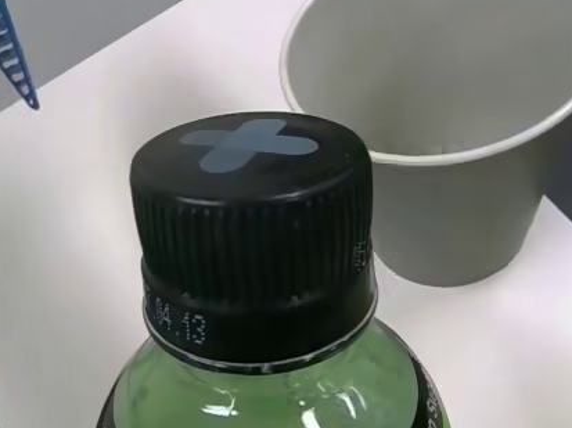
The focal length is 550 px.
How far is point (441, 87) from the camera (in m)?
0.503
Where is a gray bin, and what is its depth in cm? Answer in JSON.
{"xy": [454, 87], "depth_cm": 50.0}
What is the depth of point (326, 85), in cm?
43.5
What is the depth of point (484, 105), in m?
0.500
